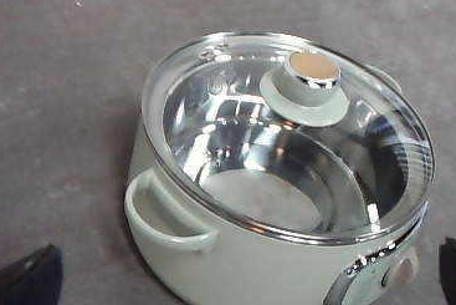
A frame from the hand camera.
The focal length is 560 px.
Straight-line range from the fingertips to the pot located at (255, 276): 27.1 cm.
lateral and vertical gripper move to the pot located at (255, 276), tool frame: 0.3 cm right, then 15.2 cm down.
